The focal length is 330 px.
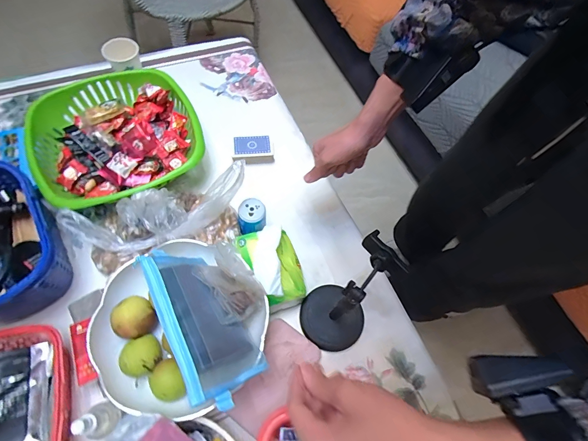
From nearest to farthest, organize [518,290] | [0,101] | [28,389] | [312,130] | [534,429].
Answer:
[534,429], [28,389], [518,290], [0,101], [312,130]

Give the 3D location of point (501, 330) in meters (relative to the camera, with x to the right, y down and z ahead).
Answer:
(0.698, 0.370, 1.102)

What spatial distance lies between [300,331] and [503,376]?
324 millimetres

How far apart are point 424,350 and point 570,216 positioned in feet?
0.963

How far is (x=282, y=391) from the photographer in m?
0.485

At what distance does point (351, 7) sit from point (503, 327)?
1.267 m

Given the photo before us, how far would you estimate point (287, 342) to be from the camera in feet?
1.693

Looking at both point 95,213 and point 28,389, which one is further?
point 95,213

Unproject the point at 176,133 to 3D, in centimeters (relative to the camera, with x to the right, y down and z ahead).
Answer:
(-22.5, -16.7, 62.6)

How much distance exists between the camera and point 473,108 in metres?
0.931

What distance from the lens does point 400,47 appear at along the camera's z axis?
16.01 inches

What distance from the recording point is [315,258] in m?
0.614

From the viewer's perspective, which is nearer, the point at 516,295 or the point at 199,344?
the point at 199,344

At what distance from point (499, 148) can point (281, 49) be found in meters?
1.131

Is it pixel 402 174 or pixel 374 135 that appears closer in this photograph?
pixel 374 135

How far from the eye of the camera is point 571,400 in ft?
0.788

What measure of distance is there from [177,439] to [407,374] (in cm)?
35.9

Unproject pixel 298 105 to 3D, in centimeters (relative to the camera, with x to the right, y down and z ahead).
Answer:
(1.8, -49.8, 141.9)

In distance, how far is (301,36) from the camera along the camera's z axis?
4.637 feet

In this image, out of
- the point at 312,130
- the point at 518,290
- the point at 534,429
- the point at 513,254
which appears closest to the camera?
the point at 534,429

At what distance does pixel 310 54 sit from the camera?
1.437 metres

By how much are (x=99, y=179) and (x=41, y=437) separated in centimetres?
38.6

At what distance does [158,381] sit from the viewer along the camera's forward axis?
0.430 metres
